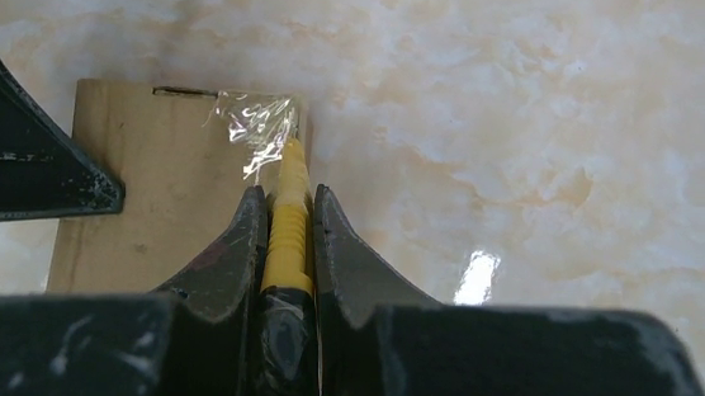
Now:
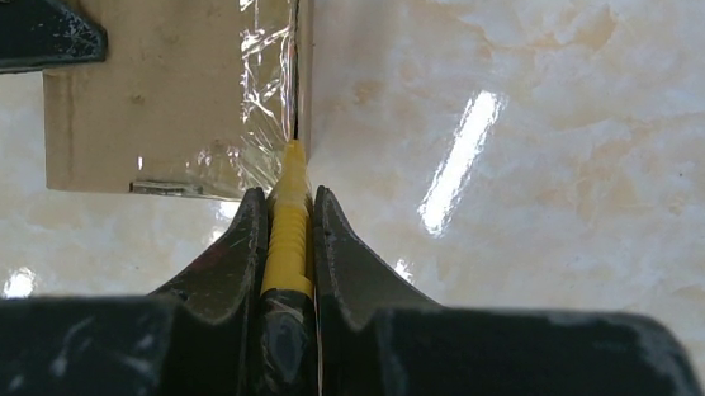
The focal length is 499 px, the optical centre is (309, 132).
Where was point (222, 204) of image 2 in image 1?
hidden
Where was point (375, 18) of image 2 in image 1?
[378, 174]
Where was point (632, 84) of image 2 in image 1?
[614, 239]
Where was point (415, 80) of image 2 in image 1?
[414, 231]
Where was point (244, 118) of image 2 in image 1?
hidden
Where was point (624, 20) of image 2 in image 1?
[599, 181]
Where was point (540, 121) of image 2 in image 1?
[534, 272]
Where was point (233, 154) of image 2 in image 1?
hidden
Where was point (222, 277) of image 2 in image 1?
on the gripper
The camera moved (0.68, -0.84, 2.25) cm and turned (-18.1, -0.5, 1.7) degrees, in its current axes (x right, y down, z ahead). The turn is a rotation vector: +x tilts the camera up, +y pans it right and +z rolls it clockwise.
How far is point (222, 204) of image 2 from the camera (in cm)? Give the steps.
Match in image 1: hidden, so can't triangulate
Estimated depth ≈ 26.4 cm
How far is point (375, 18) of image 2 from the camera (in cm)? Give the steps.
Match in image 1: (378, 174)
Lens distortion: small
Without the rotation = (378, 174) rotated by (18.1, 0.5, -1.7) degrees = (383, 12)
Parallax in x = 383 - 375 = 8 px, too small to triangulate
Estimated depth ≈ 24.0 cm
